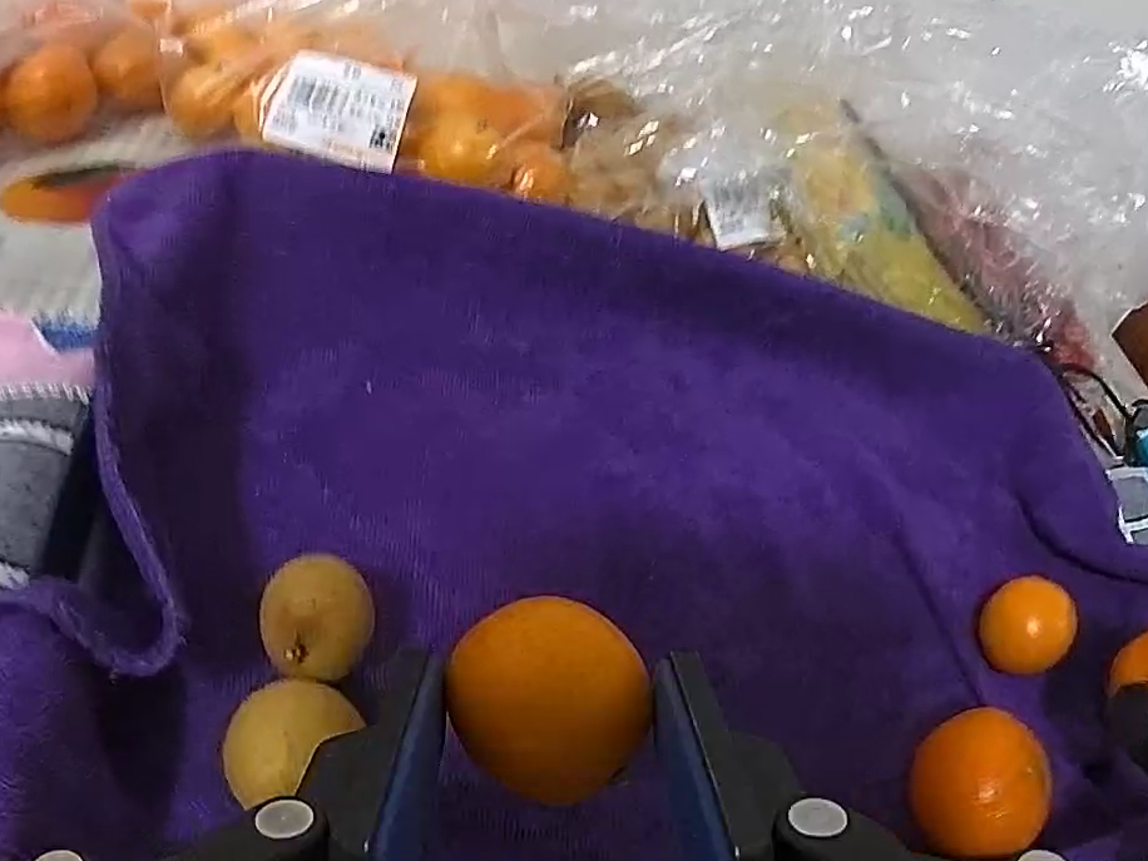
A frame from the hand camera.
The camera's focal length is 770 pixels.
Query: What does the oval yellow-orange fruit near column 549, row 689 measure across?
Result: I'd put it at 0.032 m.
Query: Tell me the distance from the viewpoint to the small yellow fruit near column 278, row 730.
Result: Somewhere near 0.121 m.
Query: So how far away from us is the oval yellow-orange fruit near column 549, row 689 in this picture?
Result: The oval yellow-orange fruit near column 549, row 689 sits about 0.111 m away.
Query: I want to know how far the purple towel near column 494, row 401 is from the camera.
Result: Maybe 0.215 m.
